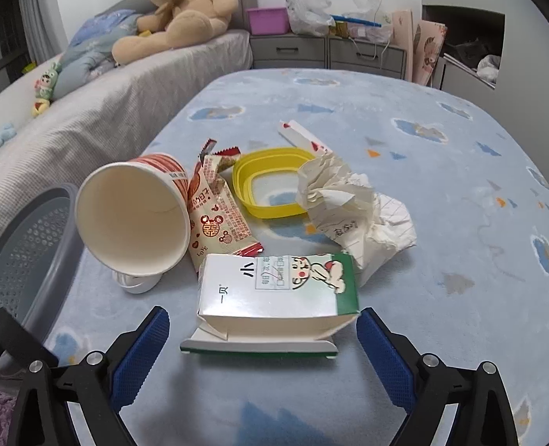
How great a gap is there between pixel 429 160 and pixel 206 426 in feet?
1.02

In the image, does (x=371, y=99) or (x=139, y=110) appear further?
(x=139, y=110)

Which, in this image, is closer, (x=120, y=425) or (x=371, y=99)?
(x=120, y=425)

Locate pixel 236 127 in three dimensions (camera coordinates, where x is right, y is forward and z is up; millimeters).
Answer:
(-46, 283, 121)

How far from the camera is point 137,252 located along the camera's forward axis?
0.13 meters

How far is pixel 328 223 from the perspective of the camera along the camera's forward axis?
135 millimetres

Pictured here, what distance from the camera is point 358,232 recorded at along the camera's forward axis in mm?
127

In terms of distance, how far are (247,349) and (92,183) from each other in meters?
0.12

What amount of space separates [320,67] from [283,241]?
1.45m

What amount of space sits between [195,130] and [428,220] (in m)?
0.29

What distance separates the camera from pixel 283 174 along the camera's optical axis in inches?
8.41

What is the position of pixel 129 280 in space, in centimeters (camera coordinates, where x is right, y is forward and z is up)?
(-10.3, 14.4, -3.9)

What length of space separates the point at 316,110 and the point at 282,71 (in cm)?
24.7

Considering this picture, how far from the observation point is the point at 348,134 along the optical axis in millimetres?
259

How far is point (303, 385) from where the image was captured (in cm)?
10.4

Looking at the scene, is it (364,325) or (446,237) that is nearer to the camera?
(364,325)

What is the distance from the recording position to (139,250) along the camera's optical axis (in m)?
0.13

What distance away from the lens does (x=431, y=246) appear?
0.15 meters

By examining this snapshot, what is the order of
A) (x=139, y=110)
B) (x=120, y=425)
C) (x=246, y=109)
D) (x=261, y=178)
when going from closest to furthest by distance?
(x=120, y=425) → (x=261, y=178) → (x=246, y=109) → (x=139, y=110)

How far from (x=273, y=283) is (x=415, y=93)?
511mm

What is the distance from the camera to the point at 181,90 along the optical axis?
2.254 feet

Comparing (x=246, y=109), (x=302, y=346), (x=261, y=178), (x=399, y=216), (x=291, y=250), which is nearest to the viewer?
(x=302, y=346)

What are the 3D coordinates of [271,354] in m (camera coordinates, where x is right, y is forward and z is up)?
(-0.001, 0.097, -0.059)
